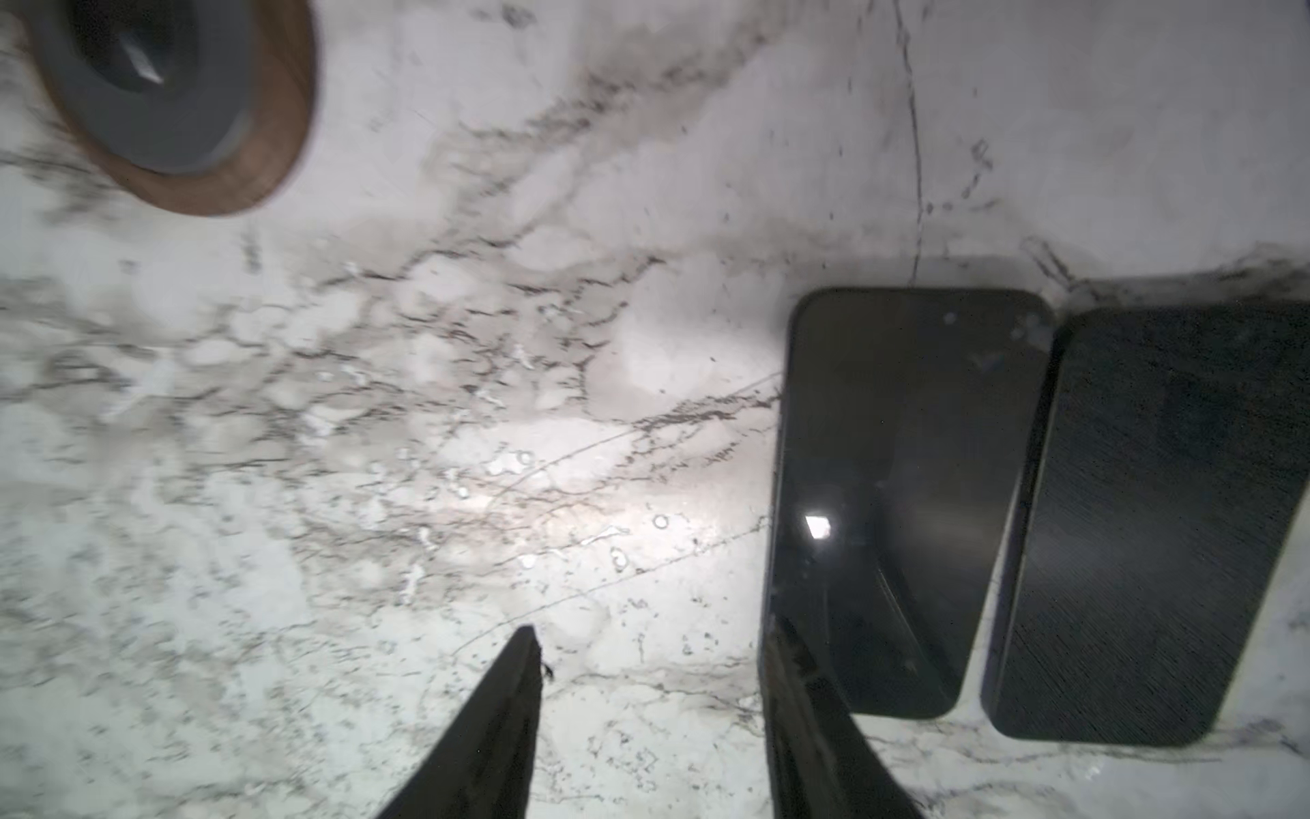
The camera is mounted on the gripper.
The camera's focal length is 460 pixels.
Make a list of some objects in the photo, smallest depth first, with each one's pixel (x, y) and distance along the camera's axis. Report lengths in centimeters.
brown and gray round object: [194, 107], 13.4 cm
black smartphone: [907, 415], 13.8 cm

